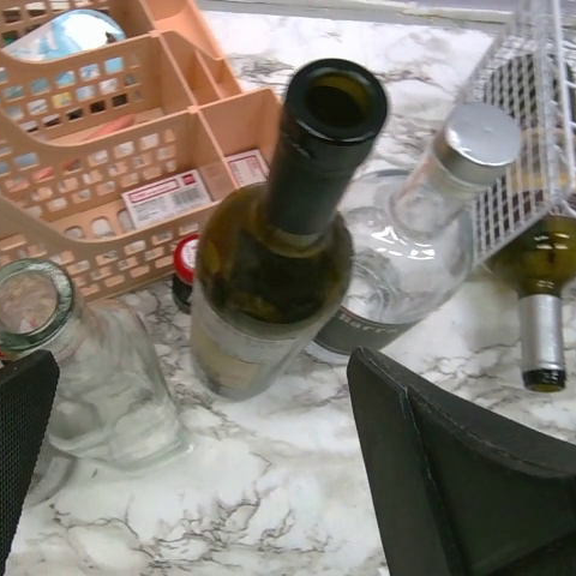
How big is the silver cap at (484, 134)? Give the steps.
True size ≈ 3.4 cm
Endpoints: (454, 177), (501, 111)
Size in pixels = √((501 - 454)² + (177 - 111)²) = 81 px
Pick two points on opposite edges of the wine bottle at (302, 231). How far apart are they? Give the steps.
True size ≈ 6.0 cm
Endpoints: (215, 212), (351, 243)
Size in pixels = √((351 - 215)² + (243 - 212)²) = 139 px
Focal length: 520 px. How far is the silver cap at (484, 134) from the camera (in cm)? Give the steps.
Distance = focal length · true size / size in pixels = 520 · 3.4 / 81 = 21.8 cm
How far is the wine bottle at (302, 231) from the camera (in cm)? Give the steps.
Distance = focal length · true size / size in pixels = 520 · 6.0 / 139 = 22.4 cm
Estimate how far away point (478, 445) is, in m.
0.079
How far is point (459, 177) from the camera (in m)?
0.222
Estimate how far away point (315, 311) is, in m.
0.228
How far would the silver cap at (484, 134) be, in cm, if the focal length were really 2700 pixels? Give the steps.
Distance = focal length · true size / size in pixels = 2700 · 3.4 / 81 = 113.3 cm
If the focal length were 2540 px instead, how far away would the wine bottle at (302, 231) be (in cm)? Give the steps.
Distance = focal length · true size / size in pixels = 2540 · 6.0 / 139 = 109.6 cm
